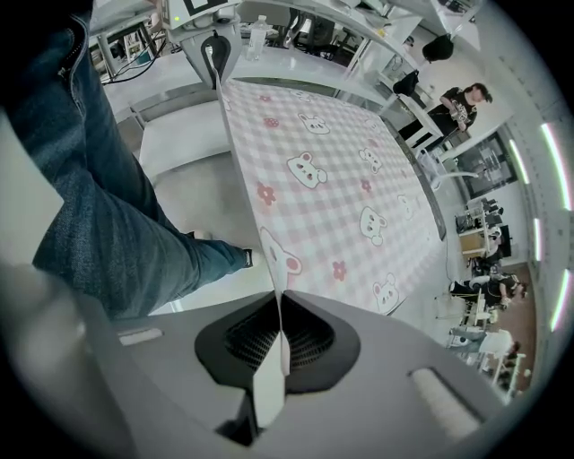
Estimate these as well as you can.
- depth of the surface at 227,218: 0.843 m
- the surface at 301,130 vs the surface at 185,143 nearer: the surface at 301,130
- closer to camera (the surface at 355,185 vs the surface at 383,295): the surface at 383,295
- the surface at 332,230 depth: 0.216 m
